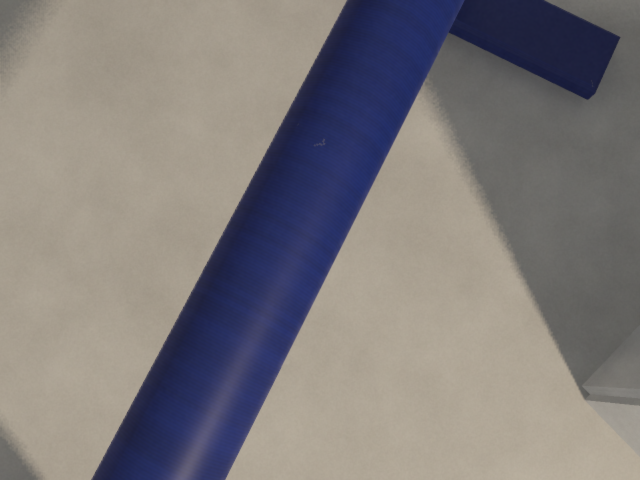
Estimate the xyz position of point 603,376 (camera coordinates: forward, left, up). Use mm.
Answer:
(301, -116, -56)

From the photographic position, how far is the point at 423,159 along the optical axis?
0.326 meters

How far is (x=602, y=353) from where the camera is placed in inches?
12.41

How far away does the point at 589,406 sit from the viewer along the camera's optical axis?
1.021 feet

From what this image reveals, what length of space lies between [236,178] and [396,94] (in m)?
0.188

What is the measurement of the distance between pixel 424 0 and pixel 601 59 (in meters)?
0.215

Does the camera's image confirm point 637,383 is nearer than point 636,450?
Yes

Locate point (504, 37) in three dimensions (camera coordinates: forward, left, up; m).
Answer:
(0.325, -0.081, 0.089)

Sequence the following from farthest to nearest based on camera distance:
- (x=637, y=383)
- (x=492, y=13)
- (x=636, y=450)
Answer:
(x=492, y=13), (x=636, y=450), (x=637, y=383)

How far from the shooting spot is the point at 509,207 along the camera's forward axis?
0.324 meters

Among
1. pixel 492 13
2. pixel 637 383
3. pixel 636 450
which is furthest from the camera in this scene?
pixel 492 13

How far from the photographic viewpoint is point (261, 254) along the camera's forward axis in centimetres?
13.0

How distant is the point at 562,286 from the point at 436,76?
0.108m

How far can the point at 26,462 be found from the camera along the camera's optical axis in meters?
0.296

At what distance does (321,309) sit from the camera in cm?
31.3

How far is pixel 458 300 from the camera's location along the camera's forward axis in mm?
316

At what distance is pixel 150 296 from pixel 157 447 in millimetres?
192

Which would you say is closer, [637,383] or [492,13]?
[637,383]

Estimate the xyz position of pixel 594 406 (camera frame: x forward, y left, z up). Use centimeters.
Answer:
(30.7, -11.4, -6.9)

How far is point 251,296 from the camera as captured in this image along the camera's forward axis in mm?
129

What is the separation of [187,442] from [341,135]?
0.060 meters

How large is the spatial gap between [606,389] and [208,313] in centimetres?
21.4
